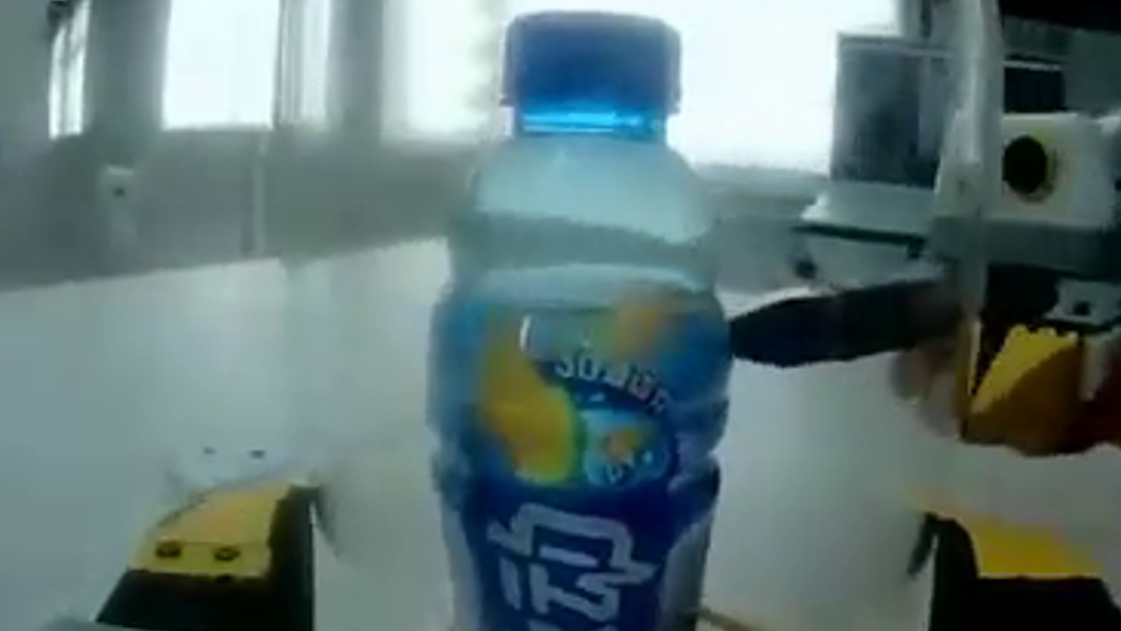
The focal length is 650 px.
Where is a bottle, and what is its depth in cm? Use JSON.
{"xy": [583, 329], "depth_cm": 11.7}
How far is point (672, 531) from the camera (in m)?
0.129
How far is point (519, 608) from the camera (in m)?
0.127
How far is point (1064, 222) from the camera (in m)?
0.209
